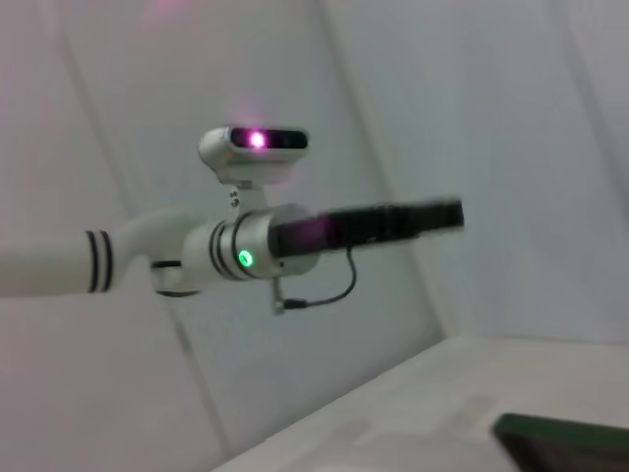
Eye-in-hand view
Q1. What distance is the spot at (588, 48) from the camera at? Answer in mm. Tell me briefly.
A1. 608 millimeters.

Q2. What distance is the spot at (174, 326) from the camera at? Answer in mm. Tell me briefly.
A2. 765 millimeters.

Q3. What distance is the spot at (378, 276) from the camera at? Answer in mm. Tell me briefly.
A3. 877 millimeters.

Q4. What distance is the spot at (248, 430) from the camera at? Answer in mm. Tell me briefly.
A4. 797 millimeters.

Q5. What distance is the spot at (132, 156) from the camera at? Answer in mm. Tell me briefly.
A5. 781 millimeters.

